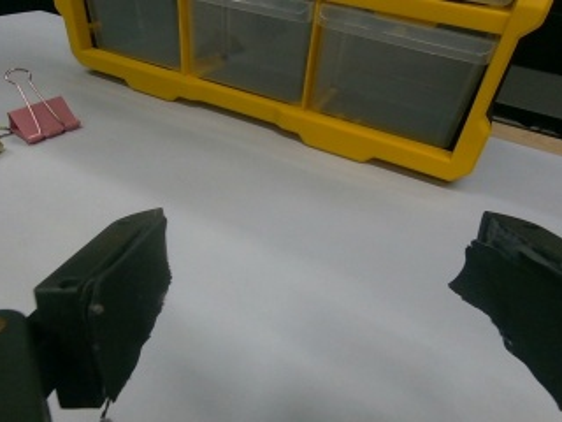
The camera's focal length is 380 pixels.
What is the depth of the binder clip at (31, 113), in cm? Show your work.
Real size: about 3.3 cm
Edge pixels: (14, 133), (43, 99)
Apparent size = sqrt((43 - 14)^2 + (133 - 99)^2) = 45 px
Depth = focal length * real size / apparent size = 380 * 3.3 / 45 = 27.9 cm
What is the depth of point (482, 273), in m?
0.081
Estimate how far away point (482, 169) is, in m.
0.313
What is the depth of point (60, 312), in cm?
6.4
